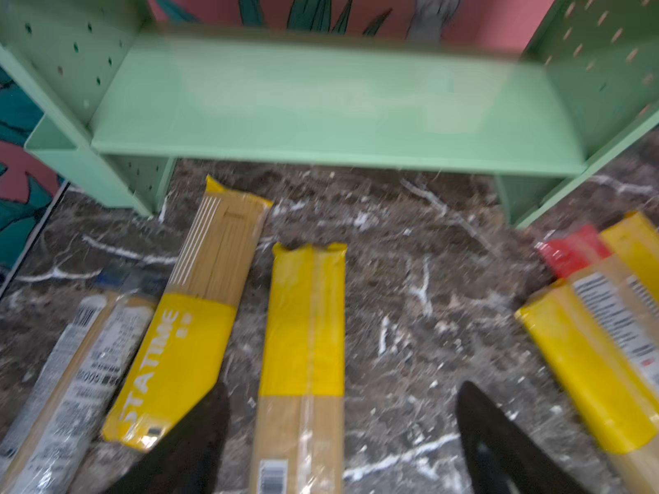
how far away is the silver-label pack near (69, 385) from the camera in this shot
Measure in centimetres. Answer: about 25.9 centimetres
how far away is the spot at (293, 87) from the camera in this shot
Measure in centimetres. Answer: about 29.9 centimetres
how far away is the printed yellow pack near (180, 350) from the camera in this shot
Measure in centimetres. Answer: about 27.5 centimetres
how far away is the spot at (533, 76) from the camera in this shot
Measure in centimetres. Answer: about 33.1 centimetres
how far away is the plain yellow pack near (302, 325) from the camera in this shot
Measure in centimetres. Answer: about 29.3 centimetres
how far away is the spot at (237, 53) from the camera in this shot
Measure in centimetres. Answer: about 31.9 centimetres
